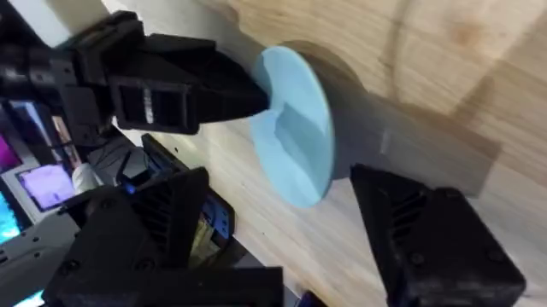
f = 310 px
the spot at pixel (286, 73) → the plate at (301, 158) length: 5.9 cm.
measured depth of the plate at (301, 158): 22.0 cm.
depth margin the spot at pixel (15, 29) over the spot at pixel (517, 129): 5.6 cm.
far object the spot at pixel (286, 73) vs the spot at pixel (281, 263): The spot at pixel (281, 263).
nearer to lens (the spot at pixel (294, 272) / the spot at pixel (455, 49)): The spot at pixel (455, 49).
